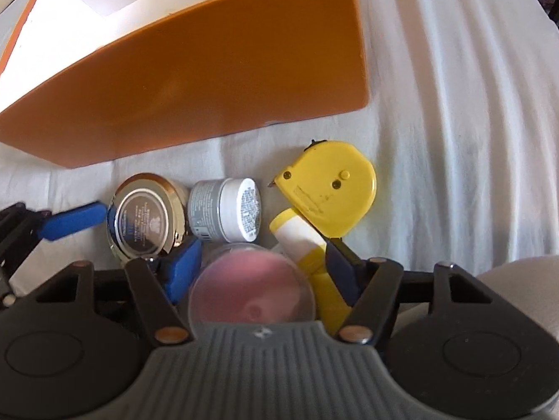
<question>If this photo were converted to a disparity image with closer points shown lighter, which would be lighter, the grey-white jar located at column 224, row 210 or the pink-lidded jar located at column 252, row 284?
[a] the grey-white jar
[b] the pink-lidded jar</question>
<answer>b</answer>
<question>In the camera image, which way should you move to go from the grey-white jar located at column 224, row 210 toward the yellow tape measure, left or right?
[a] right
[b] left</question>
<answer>a</answer>
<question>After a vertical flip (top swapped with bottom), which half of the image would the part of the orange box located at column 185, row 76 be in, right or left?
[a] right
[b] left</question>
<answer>b</answer>
